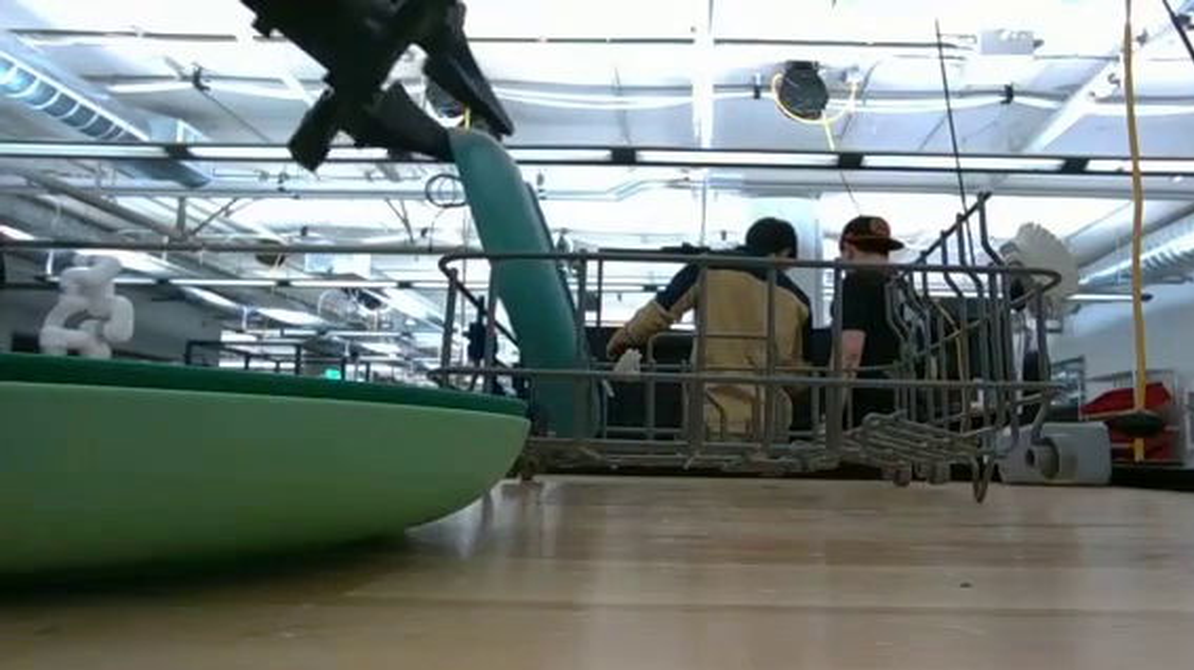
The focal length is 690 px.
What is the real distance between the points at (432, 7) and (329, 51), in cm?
7.1
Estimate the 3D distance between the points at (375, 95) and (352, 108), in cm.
2.1
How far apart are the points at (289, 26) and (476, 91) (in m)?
0.104
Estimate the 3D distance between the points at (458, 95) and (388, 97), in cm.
6.1
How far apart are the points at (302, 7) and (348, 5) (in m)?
0.024
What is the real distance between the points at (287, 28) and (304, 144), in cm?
7.2
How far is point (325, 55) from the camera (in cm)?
39.8
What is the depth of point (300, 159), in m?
0.446
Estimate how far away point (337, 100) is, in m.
0.442
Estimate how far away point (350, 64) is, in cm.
40.1
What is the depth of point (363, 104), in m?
0.434
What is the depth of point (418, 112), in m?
0.463
